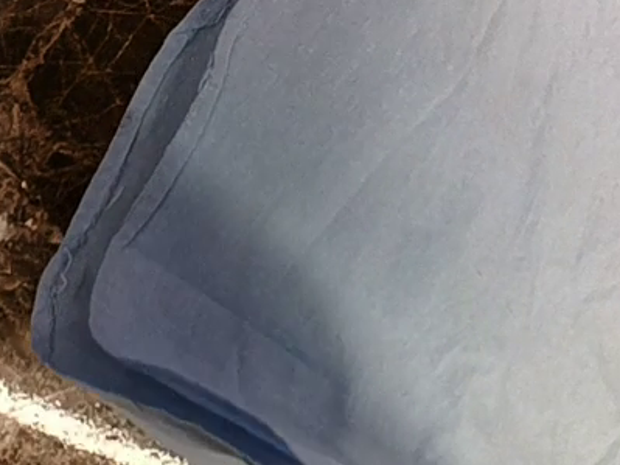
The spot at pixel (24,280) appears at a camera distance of 14 centimeters.
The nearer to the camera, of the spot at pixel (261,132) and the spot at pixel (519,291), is the spot at pixel (261,132).
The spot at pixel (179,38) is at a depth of 15 centimeters.
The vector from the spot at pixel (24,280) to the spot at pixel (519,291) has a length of 19 centimeters.
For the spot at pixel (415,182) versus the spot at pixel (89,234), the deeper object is the spot at pixel (415,182).
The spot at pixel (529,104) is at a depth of 21 centimeters.
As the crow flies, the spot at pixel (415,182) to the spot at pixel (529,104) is 7 centimeters.
